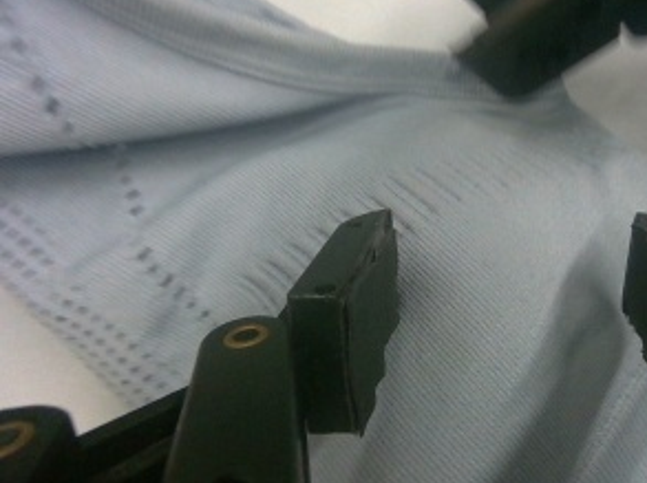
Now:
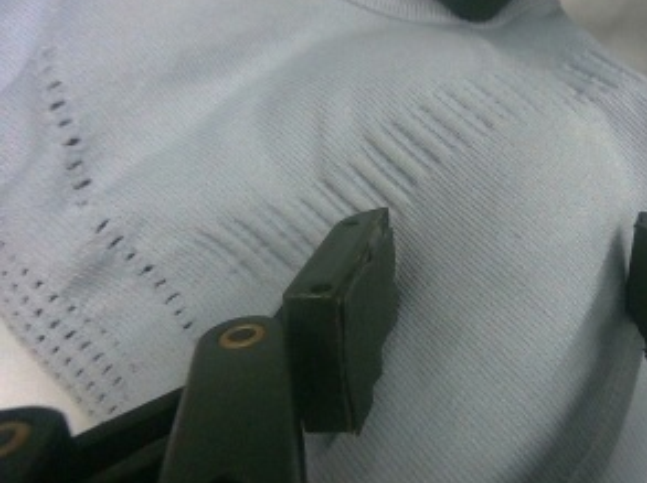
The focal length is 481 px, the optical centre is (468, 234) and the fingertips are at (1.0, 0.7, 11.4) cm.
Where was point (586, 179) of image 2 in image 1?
[587, 221]
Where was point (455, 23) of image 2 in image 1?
[476, 100]
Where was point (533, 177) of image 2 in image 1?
[540, 217]
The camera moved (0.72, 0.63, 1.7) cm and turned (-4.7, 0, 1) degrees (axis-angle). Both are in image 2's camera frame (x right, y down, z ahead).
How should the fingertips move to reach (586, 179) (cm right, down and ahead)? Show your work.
Same point in image 1: (587, 221)
Lens distortion: small
Corrected for the turn = (587, 221) rotated by (4.7, 0, -1) degrees = (587, 179)
Parallax in x = 587 − 586 = 1 px, too small to triangulate
Depth by eye ≈ 11.2 cm
Right of the camera = (x − centre x) × depth / focal length = (586 − 468) × 11.2 / 481 = 2.7 cm
Down from the camera = (y − centre y) × depth / focal length = (179 − 234) × 11.2 / 481 = -1.3 cm
Offset = (right, down, depth) − fingertips = (2.7, -1.3, 11.2) − (1.0, 0.7, 11.4) = (1.7, -2.0, -0.2) cm
Would the fingertips close on that exact spot? no
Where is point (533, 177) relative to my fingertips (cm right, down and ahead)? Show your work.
Same point in image 1: (540, 217)
Lens distortion: small
Corrected for the turn = (540, 217) rotated by (4.7, 0, -1) degrees = (540, 176)
Parallax in x = 540 − 533 = 7 px, too small to triangulate
Depth by eye ≈ 10.9 cm
Right of the camera = (x − centre x) × depth / focal length = (533 − 468) × 10.9 / 481 = 1.5 cm
Down from the camera = (y − centre y) × depth / focal length = (177 − 234) × 10.9 / 481 = -1.3 cm
Offset = (right, down, depth) − fingertips = (1.5, -1.3, 10.9) − (1.0, 0.7, 11.4) = (0.5, -2.0, -0.5) cm
Would the fingertips close on that exact spot? no
